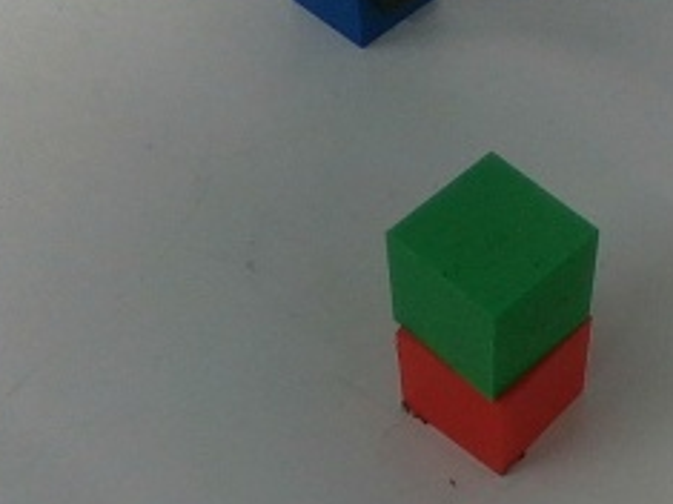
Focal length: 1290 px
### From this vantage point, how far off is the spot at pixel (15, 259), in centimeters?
Roughly 54.7 cm.

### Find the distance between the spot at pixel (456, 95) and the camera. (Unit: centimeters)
Roughly 58.3 cm.

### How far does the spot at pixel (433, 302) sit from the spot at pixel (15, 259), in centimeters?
Roughly 21.3 cm.

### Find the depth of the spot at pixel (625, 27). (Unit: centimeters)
Roughly 60.2 cm.

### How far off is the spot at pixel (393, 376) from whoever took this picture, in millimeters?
Roughly 496 mm.

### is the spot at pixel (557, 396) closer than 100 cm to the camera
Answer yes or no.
Yes.

